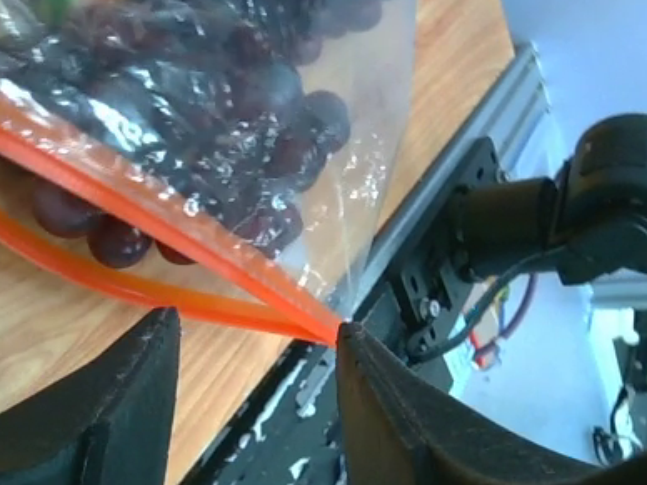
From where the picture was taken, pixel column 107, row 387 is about 9.5 cm away.
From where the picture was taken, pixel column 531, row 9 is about 67.2 cm away.
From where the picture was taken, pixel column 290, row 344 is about 30.6 cm away.
